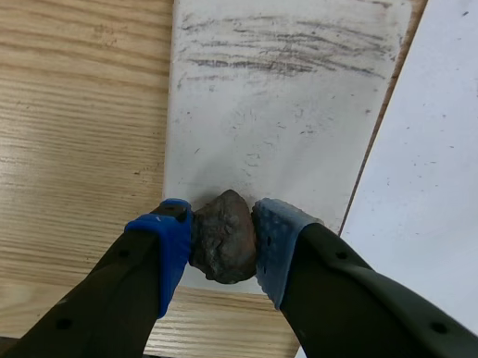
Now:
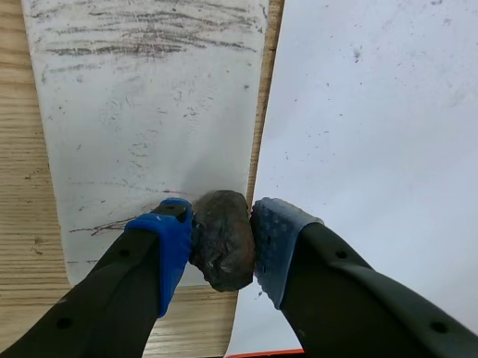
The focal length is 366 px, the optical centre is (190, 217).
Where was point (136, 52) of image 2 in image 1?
[269, 68]
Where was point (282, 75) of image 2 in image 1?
[398, 102]
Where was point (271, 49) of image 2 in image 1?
[393, 76]
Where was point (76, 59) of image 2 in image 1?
[212, 70]
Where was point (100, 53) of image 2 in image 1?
[236, 66]
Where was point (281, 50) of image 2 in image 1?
[402, 78]
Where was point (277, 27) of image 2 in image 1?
[403, 55]
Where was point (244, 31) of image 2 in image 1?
[376, 58]
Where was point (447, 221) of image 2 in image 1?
out of view
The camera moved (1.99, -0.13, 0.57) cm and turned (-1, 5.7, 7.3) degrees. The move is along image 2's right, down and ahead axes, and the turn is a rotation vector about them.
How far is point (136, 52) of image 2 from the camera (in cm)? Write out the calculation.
In image 1: (269, 68)
Lens distortion: small
Corrected for the turn = (269, 68) rotated by (1, -5.7, -7.3) degrees = (212, 56)
Parallax in x = 212 − 136 = 76 px
Pixels from centre = 212 − 190 = 22 px
Depth = (focal length × move right − pixels from centre × move ahead) / parallax = (366 × 1.99 − 22 × 0.57) / 76 = (728.34 − 12.54) / 76 = 715.8 / 76 = 9.4 cm
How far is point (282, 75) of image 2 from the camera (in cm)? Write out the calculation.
In image 1: (398, 102)
Lens distortion: small
Corrected for the turn = (398, 102) rotated by (1, -5.7, -7.3) degrees = (338, 78)
Parallax in x = 338 − 282 = 56 px
Pixels from centre = 338 − 190 = 148 px
Depth = (focal length × move right − pixels from centre × move ahead) / parallax = (366 × 1.99 − 148 × 0.57) / 56 = (728.34 − 84.36) / 56 = 643.98 / 56 = 11.5 cm
